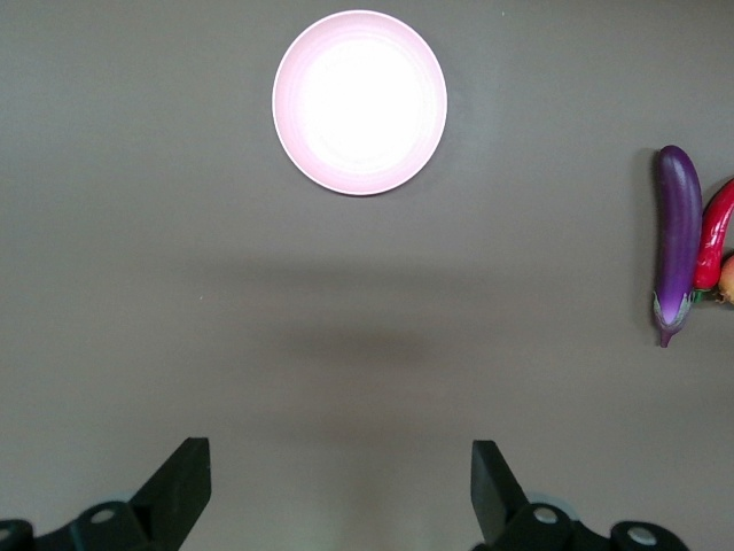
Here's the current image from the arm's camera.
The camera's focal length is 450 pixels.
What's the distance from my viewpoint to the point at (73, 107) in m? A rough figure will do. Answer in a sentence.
The range from the camera to the point at (73, 107) is 0.52 metres.

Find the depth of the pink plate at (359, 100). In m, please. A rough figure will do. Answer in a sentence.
Along the camera's viewing axis, the pink plate at (359, 100) is 0.51 metres out.

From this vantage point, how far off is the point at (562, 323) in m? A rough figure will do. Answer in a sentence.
Measured from the camera, the point at (562, 323) is 0.57 metres away.

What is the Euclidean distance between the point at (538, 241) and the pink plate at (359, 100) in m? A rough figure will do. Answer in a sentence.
The point at (538, 241) and the pink plate at (359, 100) sit about 0.28 metres from each other.

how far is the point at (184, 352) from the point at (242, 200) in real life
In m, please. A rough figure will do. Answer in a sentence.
The straight-line distance between the point at (242, 200) and the point at (184, 352) is 0.22 metres.

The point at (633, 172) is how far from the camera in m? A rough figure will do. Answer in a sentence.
In this image, the depth of the point at (633, 172) is roughly 0.53 metres.

